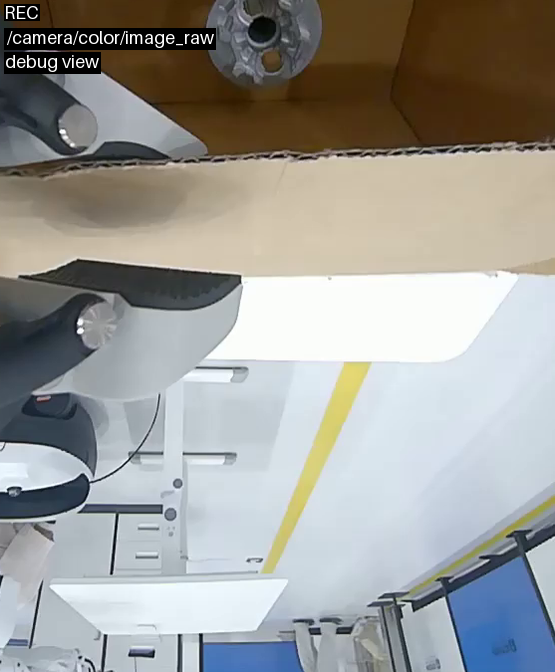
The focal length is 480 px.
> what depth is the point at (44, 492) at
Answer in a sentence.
It's about 5.6 feet away.
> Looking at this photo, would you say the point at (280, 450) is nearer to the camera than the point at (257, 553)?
Yes.
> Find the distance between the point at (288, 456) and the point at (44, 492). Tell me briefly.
Just about 3.4 feet.
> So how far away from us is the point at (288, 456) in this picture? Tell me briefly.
Maybe 7.7 feet.
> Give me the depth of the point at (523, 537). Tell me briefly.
Somewhere near 12.5 feet.
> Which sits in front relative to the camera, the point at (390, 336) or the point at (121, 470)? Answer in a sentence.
The nearer one is the point at (390, 336).
